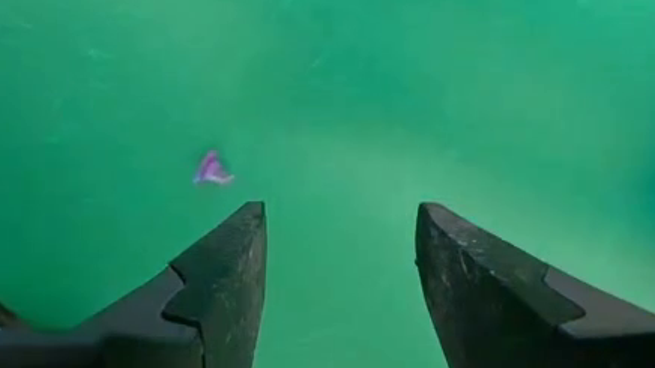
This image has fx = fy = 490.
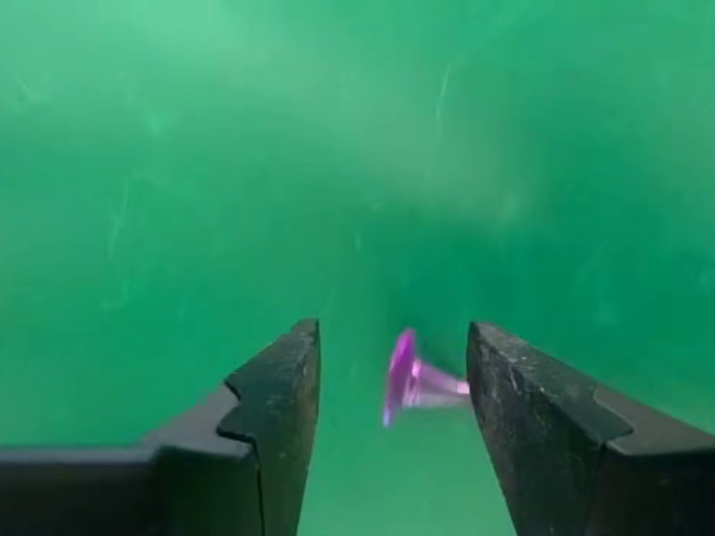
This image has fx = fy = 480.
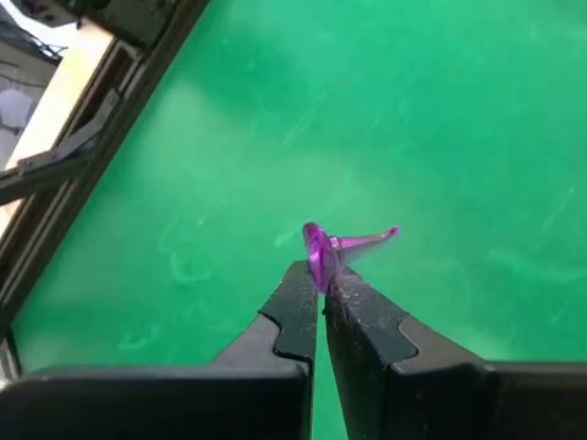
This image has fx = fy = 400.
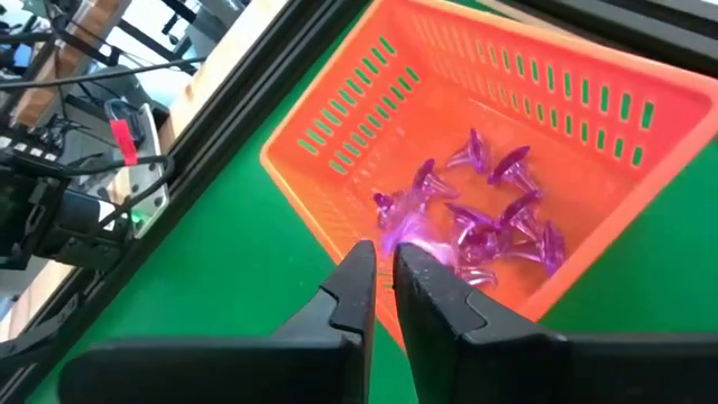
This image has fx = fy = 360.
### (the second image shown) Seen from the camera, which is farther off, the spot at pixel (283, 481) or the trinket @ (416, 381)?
The trinket @ (416, 381) is farther.

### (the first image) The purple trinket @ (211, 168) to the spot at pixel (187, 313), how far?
Approximately 25.1 centimeters.

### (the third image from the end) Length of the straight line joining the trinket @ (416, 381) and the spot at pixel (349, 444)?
Roughly 3.0 centimeters in a straight line.

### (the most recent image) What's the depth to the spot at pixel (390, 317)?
That's 12.6 centimeters.

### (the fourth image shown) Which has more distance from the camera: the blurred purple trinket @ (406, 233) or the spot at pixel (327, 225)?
the blurred purple trinket @ (406, 233)

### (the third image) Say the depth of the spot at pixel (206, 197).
That's 30.2 centimeters.

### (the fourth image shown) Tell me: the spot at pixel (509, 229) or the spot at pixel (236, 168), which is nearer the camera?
the spot at pixel (509, 229)

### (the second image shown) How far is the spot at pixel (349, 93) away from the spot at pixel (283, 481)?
Best guess: 8.8 centimeters.

